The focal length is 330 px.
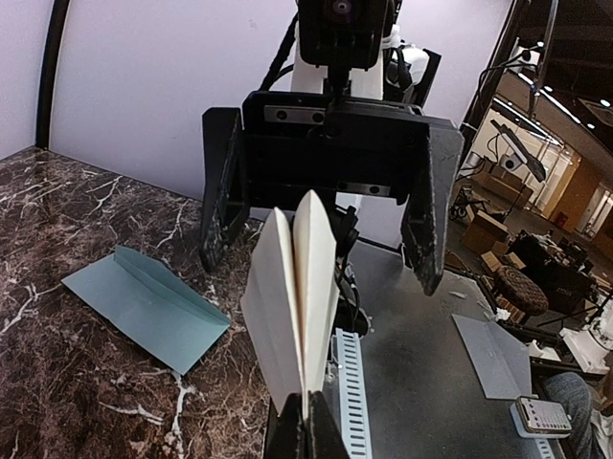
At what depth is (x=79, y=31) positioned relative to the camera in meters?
0.573

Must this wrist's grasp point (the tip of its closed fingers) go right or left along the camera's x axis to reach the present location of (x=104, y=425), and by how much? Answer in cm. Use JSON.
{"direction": "left", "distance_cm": 19.4}

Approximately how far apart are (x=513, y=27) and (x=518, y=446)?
80.9cm

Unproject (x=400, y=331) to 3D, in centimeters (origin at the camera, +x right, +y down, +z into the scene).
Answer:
(17.8, 17.5, 53.7)

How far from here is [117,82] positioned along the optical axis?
25.12 inches

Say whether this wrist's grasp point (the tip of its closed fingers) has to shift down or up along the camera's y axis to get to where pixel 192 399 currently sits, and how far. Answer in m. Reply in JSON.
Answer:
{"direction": "down", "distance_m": 0.130}

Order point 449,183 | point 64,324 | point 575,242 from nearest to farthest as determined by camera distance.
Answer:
point 449,183
point 64,324
point 575,242

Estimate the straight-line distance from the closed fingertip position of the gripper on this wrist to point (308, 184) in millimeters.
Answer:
128

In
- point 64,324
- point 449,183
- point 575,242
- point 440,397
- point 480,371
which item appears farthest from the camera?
point 575,242

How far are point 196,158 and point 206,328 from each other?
1.471ft

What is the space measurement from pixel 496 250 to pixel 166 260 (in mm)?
3608

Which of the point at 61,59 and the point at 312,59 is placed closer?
the point at 312,59

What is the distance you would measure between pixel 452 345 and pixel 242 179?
0.548 meters

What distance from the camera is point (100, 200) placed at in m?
0.559

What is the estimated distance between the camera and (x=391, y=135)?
161mm

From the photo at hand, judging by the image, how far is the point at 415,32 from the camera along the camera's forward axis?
1.850 feet

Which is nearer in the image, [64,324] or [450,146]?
[450,146]

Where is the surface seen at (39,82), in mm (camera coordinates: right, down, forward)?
(-665, -381, 602)

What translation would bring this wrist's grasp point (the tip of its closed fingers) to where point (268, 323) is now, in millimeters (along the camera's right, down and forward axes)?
(-11, -27, 1)

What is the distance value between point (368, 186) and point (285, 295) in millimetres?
118

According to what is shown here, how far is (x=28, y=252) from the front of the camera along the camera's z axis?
0.378m

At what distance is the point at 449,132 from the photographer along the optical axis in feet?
0.489

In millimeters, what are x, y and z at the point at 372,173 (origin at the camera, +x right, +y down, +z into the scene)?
(42, -33, 183)

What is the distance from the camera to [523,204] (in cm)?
379.9

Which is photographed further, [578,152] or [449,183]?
[578,152]

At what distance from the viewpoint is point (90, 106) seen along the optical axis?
665mm

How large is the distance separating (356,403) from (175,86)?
69.3 centimetres
